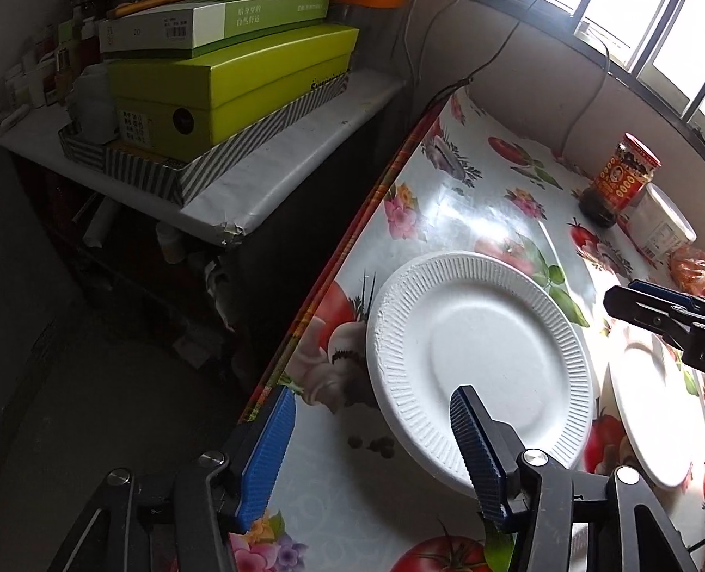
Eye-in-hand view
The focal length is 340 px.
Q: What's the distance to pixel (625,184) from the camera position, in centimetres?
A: 31.2 cm.
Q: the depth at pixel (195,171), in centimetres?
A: 23.2 cm.
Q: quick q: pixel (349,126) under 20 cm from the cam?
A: No.
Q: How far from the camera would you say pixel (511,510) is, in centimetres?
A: 5.3 cm.
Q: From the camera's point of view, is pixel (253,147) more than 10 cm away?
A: Yes.
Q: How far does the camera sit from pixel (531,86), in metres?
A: 0.445 m.
